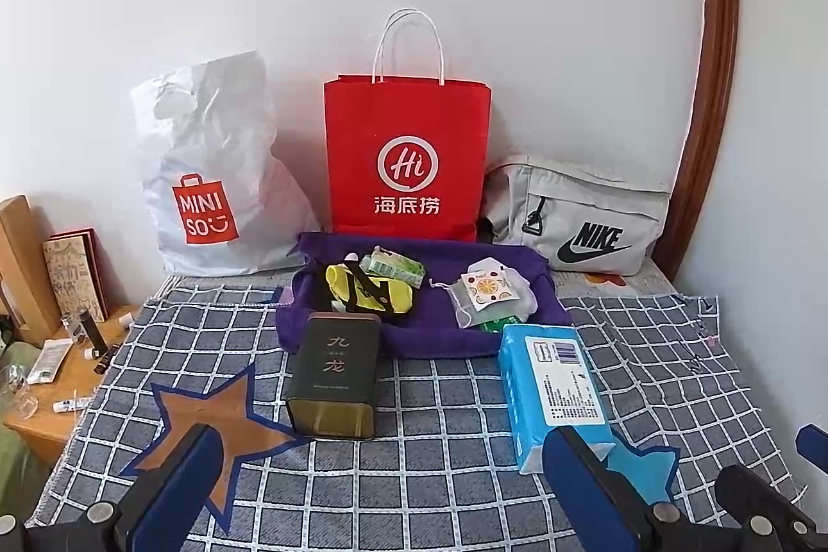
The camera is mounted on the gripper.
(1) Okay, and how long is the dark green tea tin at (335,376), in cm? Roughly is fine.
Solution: 13 centimetres.
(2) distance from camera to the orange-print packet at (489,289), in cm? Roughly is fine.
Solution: 51 centimetres.
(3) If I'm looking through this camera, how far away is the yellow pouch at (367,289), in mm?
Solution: 491 millimetres.
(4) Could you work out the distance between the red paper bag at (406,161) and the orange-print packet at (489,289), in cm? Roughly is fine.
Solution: 21 centimetres.
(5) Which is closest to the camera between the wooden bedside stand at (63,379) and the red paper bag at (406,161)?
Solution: The red paper bag.
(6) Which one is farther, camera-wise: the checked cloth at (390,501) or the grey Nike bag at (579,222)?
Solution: The grey Nike bag.
